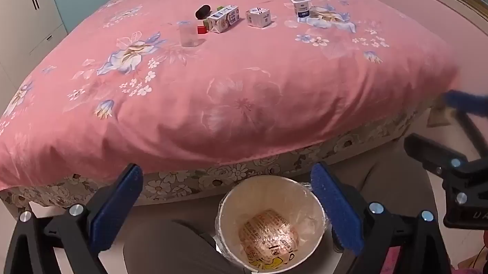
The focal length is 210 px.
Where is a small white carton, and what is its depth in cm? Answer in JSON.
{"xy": [259, 16], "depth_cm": 53.3}
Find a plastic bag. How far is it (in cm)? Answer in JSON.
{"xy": [271, 227], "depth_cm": 62.6}
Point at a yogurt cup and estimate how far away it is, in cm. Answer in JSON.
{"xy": [302, 6], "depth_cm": 56.3}
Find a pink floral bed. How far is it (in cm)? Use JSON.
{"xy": [233, 84], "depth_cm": 38.4}
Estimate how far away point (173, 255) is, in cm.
22.5
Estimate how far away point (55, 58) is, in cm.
72.2
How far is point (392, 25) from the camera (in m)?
0.511
